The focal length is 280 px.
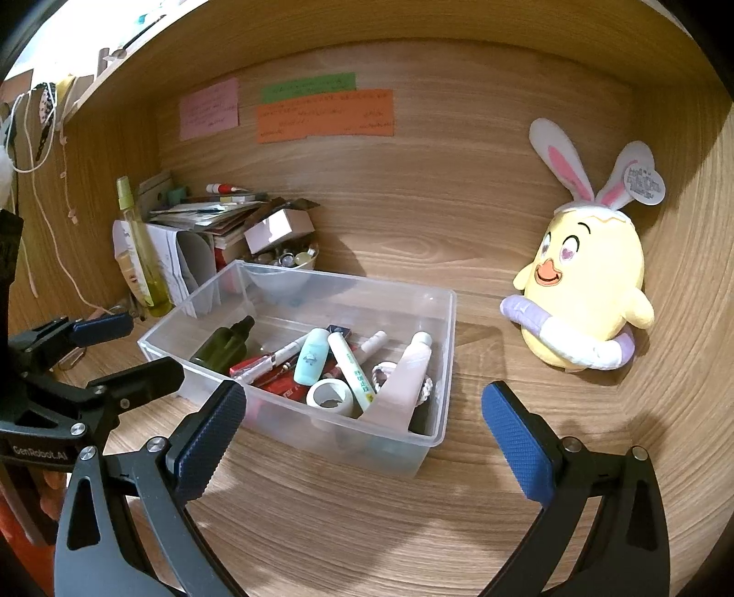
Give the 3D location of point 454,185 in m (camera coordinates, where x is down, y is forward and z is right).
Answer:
(-0.149, 0.319, 0.115)

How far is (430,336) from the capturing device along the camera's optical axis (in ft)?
0.944

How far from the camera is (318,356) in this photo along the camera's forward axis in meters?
0.256

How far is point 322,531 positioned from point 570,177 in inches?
15.93

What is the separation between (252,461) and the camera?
0.194 metres

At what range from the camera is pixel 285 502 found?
16.7 centimetres

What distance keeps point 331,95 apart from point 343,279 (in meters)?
0.247

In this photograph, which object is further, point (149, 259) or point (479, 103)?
point (149, 259)

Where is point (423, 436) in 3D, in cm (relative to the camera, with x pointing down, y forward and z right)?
(7.2, 14.1, 3.3)

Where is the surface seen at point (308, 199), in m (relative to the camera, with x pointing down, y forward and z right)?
(-0.154, 0.386, -0.078)

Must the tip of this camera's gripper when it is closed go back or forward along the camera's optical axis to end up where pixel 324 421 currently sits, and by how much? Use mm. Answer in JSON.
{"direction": "forward", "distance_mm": 26}

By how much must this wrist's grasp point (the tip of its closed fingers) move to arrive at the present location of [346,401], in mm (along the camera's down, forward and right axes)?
(40, 88, -14)

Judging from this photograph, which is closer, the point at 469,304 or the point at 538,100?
the point at 538,100

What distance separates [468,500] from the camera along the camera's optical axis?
0.163 metres

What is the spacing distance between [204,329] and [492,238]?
0.368 meters

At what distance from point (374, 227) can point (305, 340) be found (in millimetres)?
190

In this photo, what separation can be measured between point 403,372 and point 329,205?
0.264 metres

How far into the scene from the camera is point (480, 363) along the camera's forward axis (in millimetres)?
280

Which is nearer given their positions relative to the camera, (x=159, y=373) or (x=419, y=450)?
(x=159, y=373)

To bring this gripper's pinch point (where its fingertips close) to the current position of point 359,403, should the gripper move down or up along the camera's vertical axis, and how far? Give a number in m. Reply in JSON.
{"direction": "down", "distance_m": 0.042}

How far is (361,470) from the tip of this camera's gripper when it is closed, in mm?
109

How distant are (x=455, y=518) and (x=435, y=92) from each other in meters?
0.419

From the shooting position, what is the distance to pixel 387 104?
28.5cm

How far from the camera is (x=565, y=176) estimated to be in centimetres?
23.4

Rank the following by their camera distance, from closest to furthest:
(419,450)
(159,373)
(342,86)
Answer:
(159,373)
(419,450)
(342,86)

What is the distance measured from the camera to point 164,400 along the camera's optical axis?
23.6 cm

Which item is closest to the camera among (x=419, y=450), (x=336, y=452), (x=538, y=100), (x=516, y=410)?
(x=516, y=410)
